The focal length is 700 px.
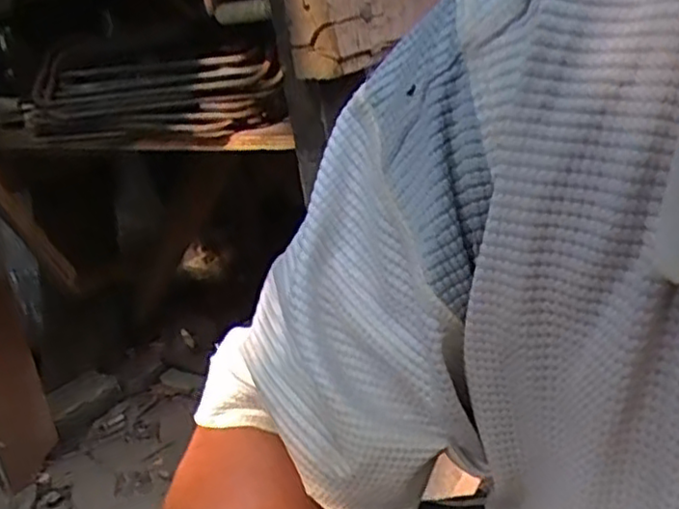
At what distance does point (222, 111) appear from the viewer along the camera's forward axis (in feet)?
2.130

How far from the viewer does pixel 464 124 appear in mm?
230

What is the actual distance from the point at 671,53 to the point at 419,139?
0.270 feet

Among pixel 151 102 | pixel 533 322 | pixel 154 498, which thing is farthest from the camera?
pixel 154 498

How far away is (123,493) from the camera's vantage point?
88.2cm

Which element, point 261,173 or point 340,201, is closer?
point 340,201

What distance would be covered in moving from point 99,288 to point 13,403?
0.186 metres

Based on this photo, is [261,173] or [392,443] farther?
[261,173]

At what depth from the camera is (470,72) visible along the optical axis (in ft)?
0.747

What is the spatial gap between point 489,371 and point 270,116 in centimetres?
49.5

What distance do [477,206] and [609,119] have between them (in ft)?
0.158

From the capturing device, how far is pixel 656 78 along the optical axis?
0.629ft

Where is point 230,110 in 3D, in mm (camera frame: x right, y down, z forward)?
(-102, -134, 655)

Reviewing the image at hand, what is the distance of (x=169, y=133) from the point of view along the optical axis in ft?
2.130

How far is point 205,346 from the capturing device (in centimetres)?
113.0

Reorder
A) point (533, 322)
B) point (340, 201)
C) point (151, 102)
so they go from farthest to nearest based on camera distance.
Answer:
point (151, 102) → point (340, 201) → point (533, 322)

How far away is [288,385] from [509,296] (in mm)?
115

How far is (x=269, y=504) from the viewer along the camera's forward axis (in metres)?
0.294

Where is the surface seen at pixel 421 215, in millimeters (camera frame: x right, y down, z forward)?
(29, -13, 244)

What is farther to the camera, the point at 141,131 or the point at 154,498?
the point at 154,498

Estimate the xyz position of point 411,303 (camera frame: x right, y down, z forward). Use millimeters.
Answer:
(27, 19, 265)

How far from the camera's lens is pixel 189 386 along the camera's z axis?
1.041 metres

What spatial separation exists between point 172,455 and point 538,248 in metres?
0.828
